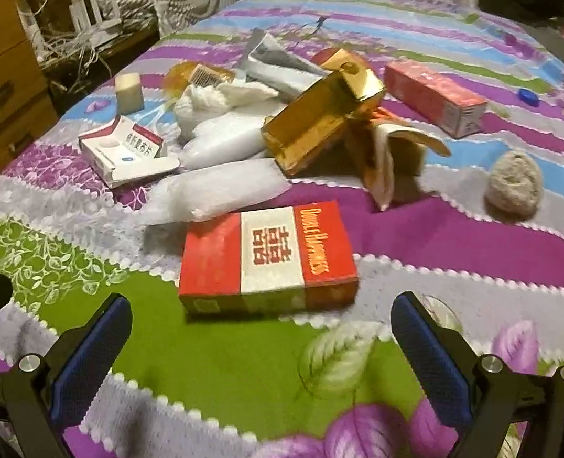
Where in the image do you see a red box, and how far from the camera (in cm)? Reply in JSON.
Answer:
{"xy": [434, 97], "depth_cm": 29.2}

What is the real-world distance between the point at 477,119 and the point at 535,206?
13.6 cm

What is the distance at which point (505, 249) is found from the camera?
182mm

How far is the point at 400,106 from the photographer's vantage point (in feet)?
1.08

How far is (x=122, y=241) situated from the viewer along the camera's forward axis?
0.20 meters

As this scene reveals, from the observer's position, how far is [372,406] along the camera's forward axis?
0.13m

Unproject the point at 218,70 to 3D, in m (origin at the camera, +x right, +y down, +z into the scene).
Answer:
(-0.068, -0.173, 0.318)

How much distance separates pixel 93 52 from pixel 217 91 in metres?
1.01

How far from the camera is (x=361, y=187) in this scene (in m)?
0.23

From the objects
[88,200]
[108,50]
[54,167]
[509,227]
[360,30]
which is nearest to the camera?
[509,227]

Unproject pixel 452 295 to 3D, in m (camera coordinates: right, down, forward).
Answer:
(0.097, 0.039, 0.163)

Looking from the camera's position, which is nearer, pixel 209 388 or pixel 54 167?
pixel 209 388

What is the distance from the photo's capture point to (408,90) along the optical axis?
1.055 feet

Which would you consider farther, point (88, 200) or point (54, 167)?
point (54, 167)

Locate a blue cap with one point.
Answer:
[529,98]

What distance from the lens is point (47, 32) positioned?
2.908 feet

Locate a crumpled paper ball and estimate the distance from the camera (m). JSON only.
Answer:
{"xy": [514, 185], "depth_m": 0.189}

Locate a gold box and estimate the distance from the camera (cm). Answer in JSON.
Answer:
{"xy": [322, 118], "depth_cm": 23.1}

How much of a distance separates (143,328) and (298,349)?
8.2 cm

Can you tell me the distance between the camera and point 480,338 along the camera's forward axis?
144 mm

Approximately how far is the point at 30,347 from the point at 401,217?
0.25 m
